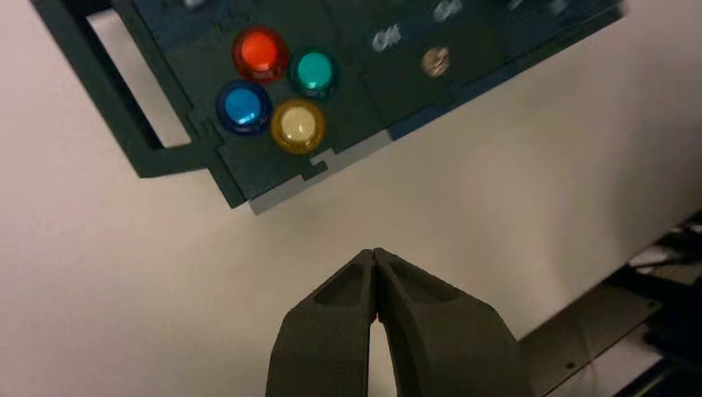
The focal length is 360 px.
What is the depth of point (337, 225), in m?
0.320
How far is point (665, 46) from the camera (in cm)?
36.4
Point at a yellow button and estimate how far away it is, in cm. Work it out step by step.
Position in the image: (298, 124)
Edge pixels: (272, 120), (325, 133)
Apparent size = √((325 - 272)² + (133 - 120)²) = 55 px
True size ≈ 3.2 cm
Depth = focal length × true size / apparent size = 360 × 3.2 / 55 = 20.9 cm
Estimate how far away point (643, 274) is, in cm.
52.1
